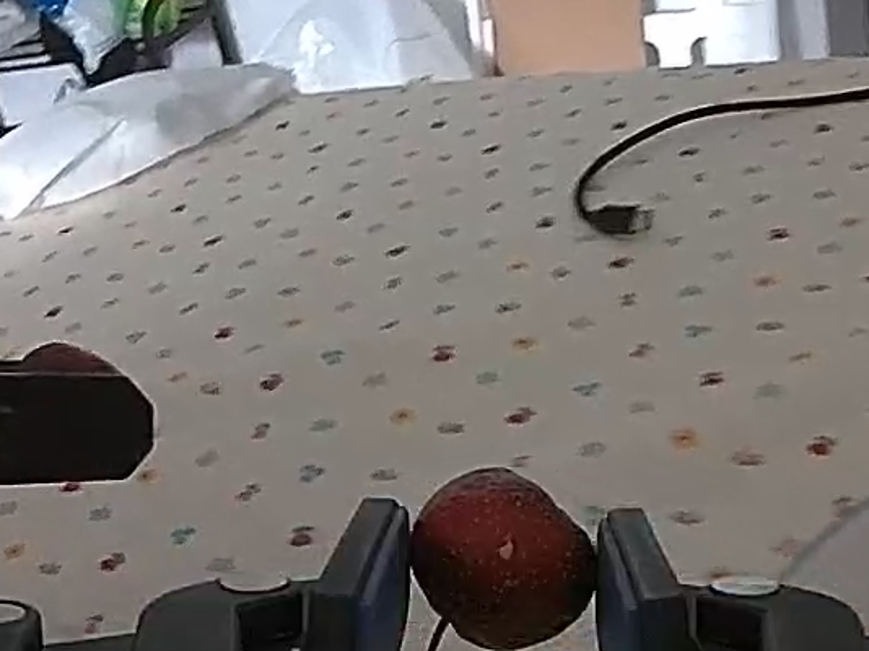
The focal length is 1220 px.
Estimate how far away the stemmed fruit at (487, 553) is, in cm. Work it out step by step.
Real size ≈ 2.0 cm
Endpoints: (431, 497), (564, 630)
Apparent size = √((564 - 431)² + (630 - 497)²) = 188 px
Depth = focal length × real size / apparent size = 1220 × 2.0 / 188 = 13.0 cm
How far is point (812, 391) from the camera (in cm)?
33.2
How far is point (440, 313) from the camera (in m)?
0.410
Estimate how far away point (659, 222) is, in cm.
43.7
